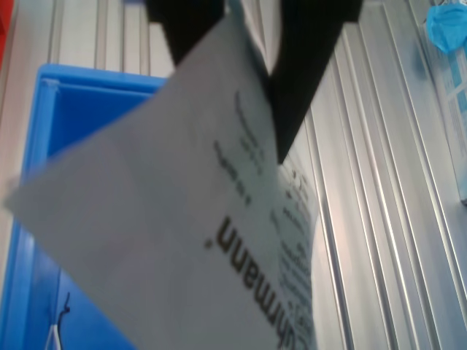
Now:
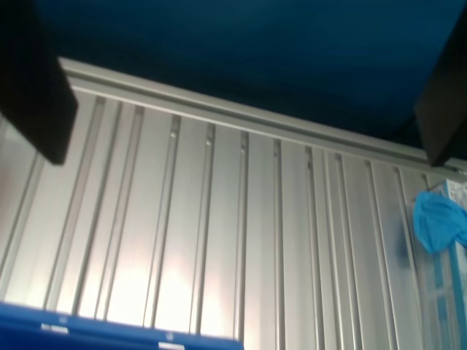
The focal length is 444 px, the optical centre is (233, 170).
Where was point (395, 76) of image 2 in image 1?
out of view
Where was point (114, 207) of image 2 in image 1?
[139, 46]
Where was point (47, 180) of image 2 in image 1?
[71, 26]
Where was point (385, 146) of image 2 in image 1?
out of view
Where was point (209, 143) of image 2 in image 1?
out of view
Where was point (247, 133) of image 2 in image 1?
out of view
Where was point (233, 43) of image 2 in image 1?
out of view
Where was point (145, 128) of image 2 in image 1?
out of view
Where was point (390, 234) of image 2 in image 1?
[405, 53]
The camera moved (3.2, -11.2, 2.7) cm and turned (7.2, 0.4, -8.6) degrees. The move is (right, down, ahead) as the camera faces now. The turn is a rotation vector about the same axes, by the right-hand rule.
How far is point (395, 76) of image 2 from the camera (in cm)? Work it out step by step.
Match in image 1: out of view, so can't triangulate
Depth by eye ≈ 59.0 cm
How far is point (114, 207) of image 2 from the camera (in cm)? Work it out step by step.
Match in image 1: (139, 46)
Lens distortion: small
With the camera's turn undone = (139, 46) rotated by (-7.2, -0.4, 8.6) degrees = (153, 92)
Disparity in y = 92 - 207 = -115 px
Pixels from centre = 92 - 170 = -78 px
Depth = (focal length · move down - pixels from centre · move ahead) / disparity = (444 · (-11.2) - (-78) · 2.7) / (-115) = (-4972.8 - (-210.6)) / (-115) = -4762.2 / (-115) = 41.4 cm
